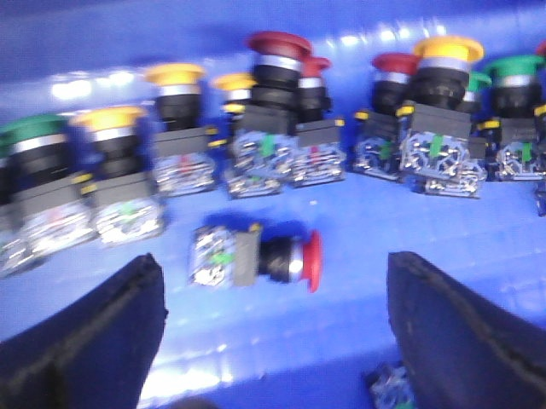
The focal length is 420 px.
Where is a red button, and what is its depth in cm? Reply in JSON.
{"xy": [268, 43], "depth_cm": 21.8}
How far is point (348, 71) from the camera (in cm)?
28.3
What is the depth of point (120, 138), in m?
0.242
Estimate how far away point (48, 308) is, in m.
0.263
